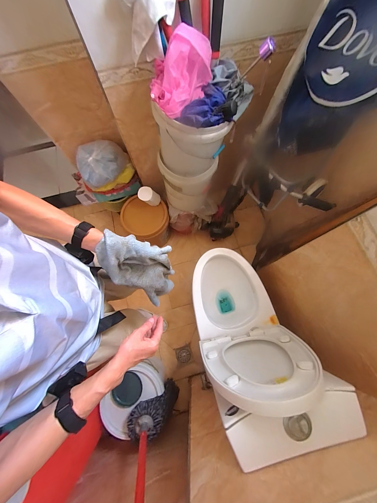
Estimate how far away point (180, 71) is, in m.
0.485
